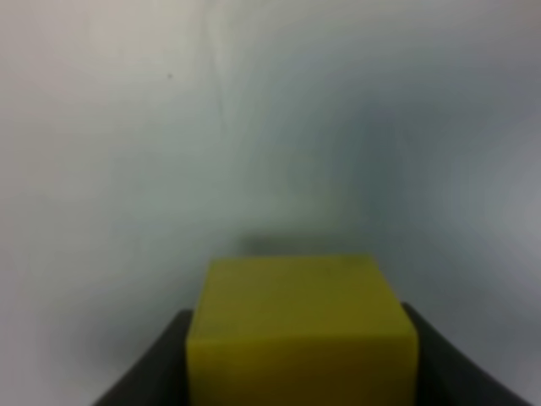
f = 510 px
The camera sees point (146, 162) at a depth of 0.148 m.
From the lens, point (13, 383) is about 0.161 m away.
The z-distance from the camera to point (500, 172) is 0.160 m.
